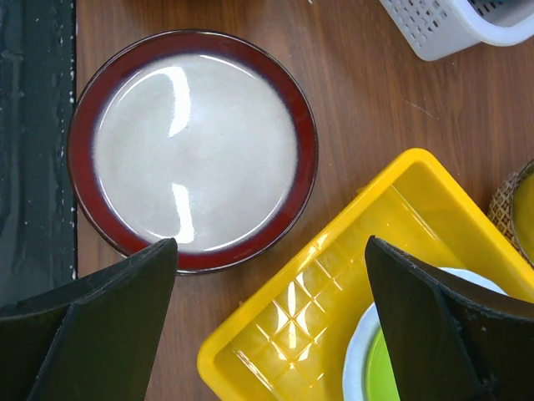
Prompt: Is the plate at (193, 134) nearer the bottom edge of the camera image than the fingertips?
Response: no

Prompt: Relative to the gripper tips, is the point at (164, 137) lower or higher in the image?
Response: higher

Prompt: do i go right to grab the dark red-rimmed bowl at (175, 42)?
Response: no

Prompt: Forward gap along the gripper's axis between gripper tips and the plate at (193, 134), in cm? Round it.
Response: about 15 cm

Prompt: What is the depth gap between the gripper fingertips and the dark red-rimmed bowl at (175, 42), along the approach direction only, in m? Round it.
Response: about 0.20 m

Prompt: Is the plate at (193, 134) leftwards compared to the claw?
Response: yes

